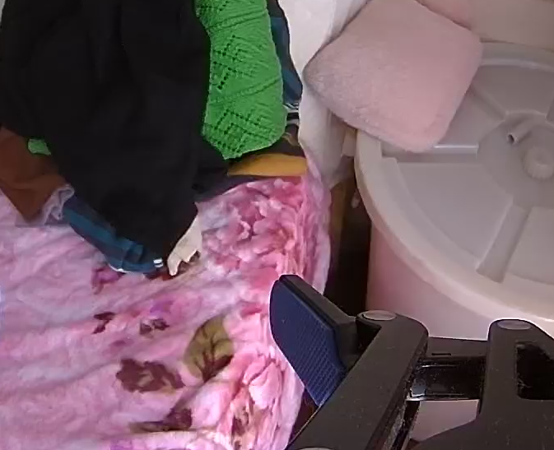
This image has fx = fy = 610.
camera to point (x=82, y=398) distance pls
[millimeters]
Around 538 millimeters
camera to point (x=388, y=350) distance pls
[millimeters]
Around 92 millimeters
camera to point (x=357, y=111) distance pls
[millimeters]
Around 726 millimeters
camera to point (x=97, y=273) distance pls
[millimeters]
Around 629 millimeters
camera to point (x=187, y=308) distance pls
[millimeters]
Around 601 millimeters
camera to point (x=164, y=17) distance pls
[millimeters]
Around 594 millimeters
